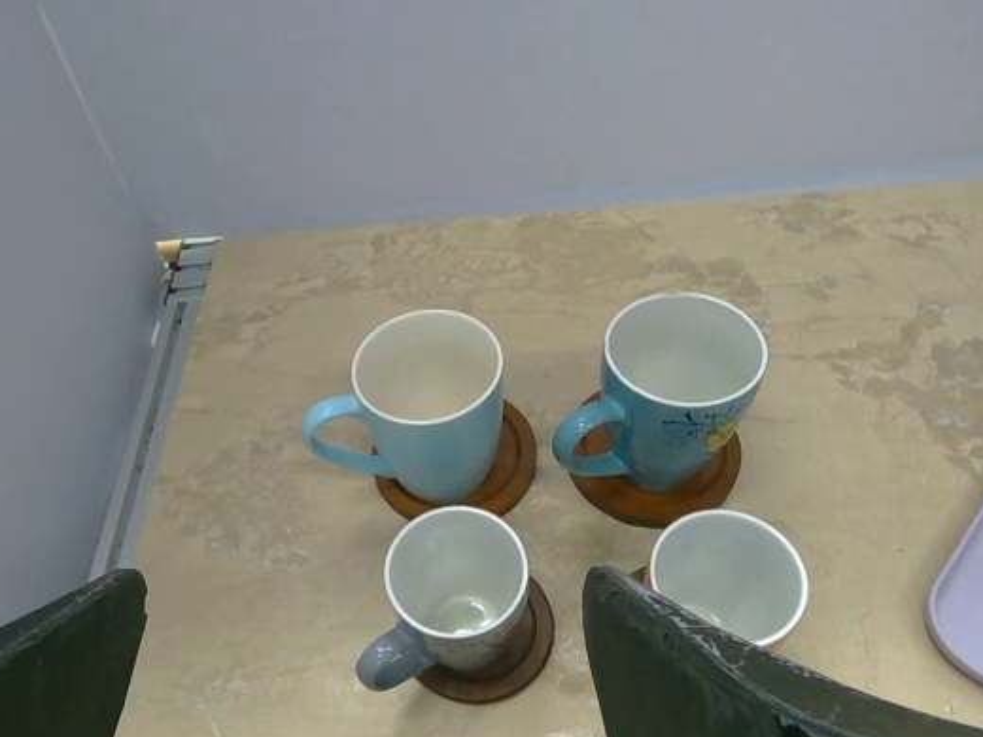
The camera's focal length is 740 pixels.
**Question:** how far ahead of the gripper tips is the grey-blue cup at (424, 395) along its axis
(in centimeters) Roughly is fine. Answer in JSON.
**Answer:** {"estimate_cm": 26}

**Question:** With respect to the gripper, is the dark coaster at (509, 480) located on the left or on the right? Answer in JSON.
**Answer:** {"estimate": "right"}

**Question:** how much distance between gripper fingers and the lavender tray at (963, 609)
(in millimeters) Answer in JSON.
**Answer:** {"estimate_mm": 406}

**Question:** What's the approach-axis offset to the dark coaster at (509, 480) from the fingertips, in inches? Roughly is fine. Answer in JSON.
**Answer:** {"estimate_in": 9}

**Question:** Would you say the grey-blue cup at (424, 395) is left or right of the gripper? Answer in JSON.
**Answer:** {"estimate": "right"}

